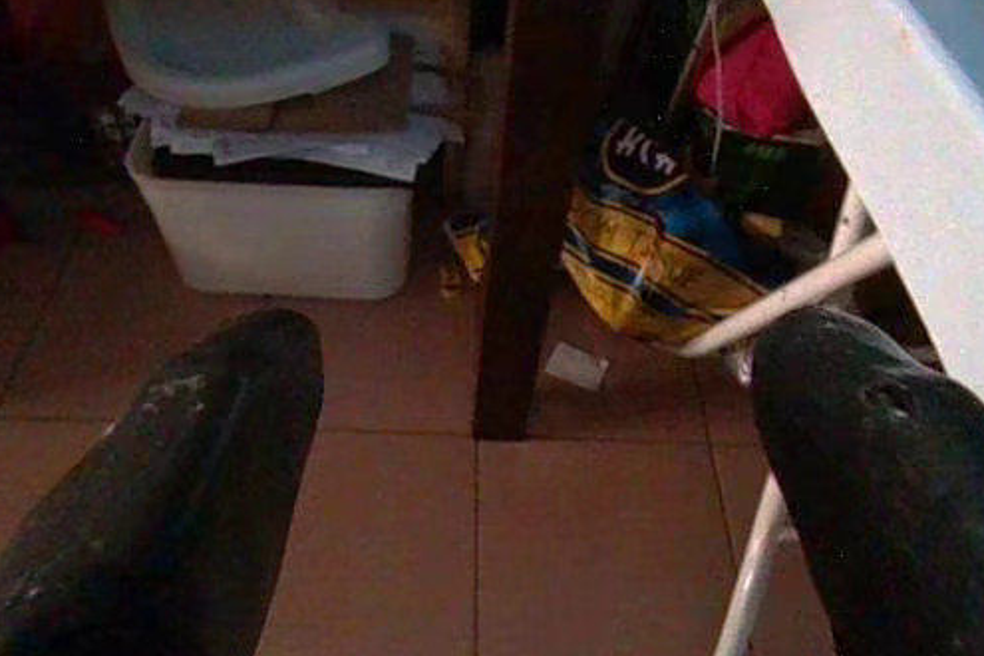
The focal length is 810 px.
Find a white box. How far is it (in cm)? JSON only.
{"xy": [237, 237], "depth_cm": 96.0}
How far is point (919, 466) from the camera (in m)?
0.067
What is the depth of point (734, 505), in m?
0.884
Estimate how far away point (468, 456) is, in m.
0.899
